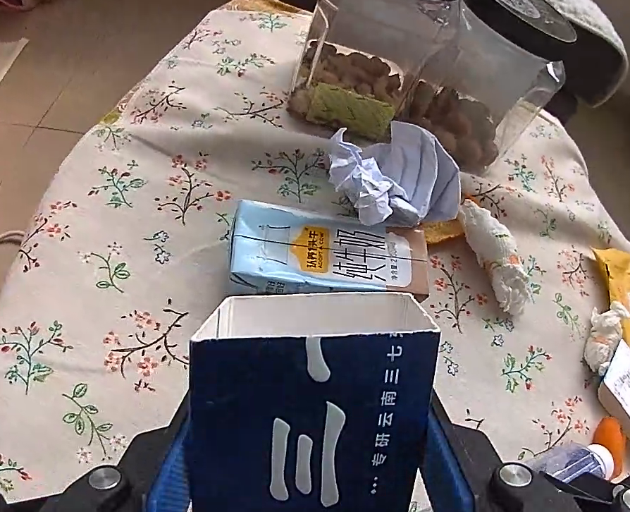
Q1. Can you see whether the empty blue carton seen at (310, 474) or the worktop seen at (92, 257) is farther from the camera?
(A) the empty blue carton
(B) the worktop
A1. (B)

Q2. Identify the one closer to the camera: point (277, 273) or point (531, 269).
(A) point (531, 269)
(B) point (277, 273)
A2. (B)

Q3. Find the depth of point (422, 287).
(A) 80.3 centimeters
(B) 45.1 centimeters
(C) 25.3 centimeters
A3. (C)

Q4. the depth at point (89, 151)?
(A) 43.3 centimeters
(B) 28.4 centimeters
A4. (B)

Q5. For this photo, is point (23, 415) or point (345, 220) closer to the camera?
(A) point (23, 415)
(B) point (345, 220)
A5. (A)

